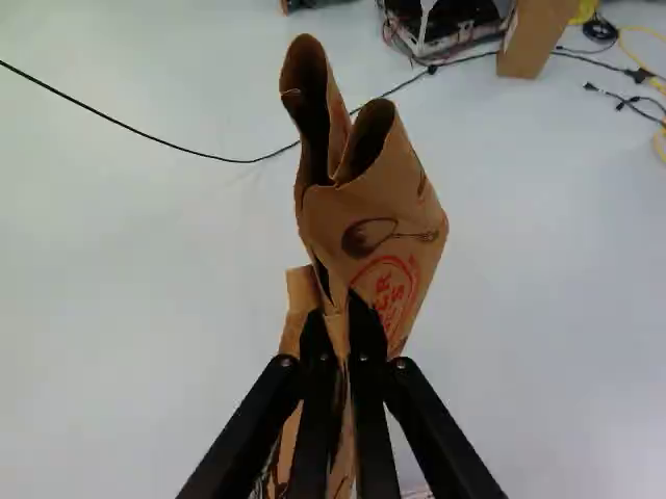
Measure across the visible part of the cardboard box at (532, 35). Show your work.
True size ≈ 23.6 cm
Endpoints: (508, 27), (555, 43)
Apparent size = √((555 − 508)² + (43 − 27)²) = 50 px
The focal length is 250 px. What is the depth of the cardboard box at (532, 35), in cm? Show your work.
Distance from the camera = focal length × true size / apparent size = 250 × 23.6 / 50 = 118.0 cm
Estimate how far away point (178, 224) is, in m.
1.136
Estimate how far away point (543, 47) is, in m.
1.185
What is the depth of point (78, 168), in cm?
133.4
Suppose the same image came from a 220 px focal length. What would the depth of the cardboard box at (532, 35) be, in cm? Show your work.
Distance from the camera = focal length × true size / apparent size = 220 × 23.6 / 50 = 103.8 cm
